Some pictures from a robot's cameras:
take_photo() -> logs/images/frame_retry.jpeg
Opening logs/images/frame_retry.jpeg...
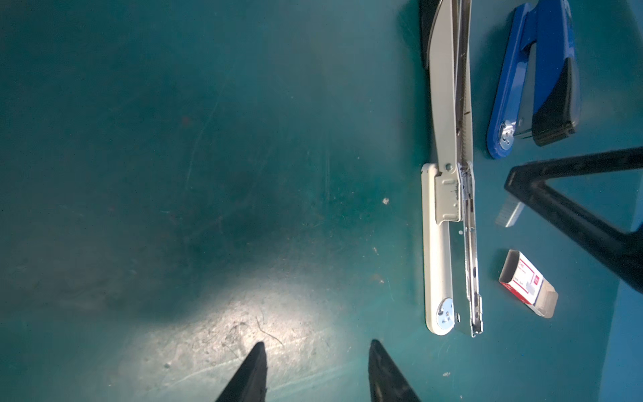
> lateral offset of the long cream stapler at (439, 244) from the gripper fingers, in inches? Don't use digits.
right four inches
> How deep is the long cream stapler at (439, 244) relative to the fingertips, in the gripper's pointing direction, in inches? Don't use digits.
four inches
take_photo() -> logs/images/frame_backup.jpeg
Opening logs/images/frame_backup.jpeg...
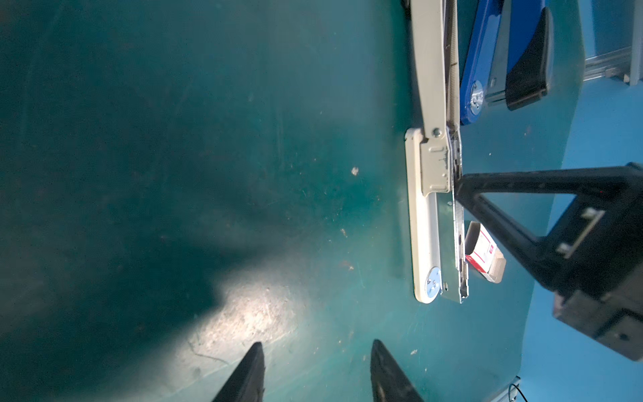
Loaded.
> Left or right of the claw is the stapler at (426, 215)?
right
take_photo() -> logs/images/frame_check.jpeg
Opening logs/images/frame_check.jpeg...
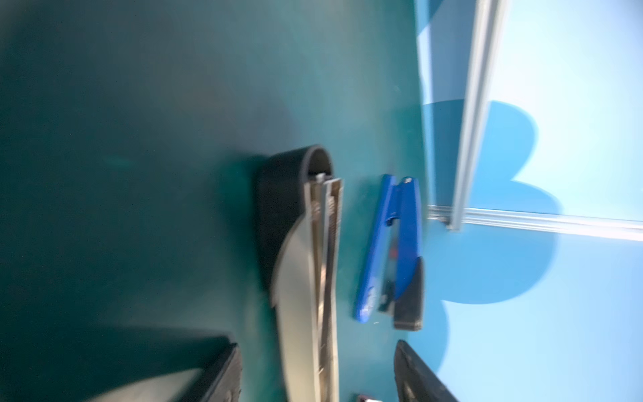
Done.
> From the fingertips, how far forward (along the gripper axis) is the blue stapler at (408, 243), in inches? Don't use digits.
five inches
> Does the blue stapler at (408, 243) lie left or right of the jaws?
right
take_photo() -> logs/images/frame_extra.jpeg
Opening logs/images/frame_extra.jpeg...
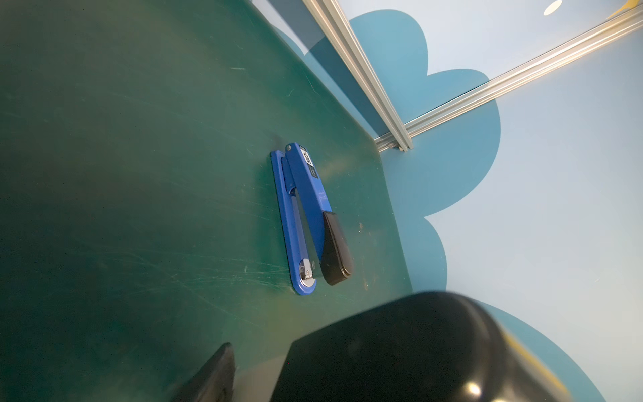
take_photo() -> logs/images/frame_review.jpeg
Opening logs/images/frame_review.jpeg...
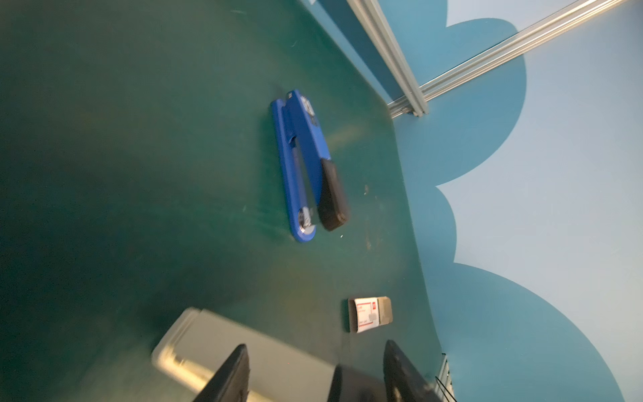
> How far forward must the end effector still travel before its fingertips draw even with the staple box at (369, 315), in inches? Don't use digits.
six inches
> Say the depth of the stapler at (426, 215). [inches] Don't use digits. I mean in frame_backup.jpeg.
seven inches
